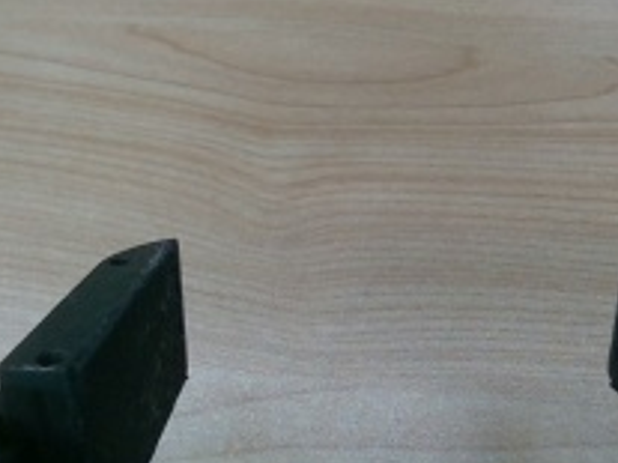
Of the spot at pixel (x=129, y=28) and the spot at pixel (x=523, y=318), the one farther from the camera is the spot at pixel (x=129, y=28).
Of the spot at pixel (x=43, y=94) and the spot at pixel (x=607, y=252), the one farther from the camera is the spot at pixel (x=43, y=94).
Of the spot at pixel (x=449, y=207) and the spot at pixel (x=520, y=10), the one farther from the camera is the spot at pixel (x=520, y=10).
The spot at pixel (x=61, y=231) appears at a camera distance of 16 cm.
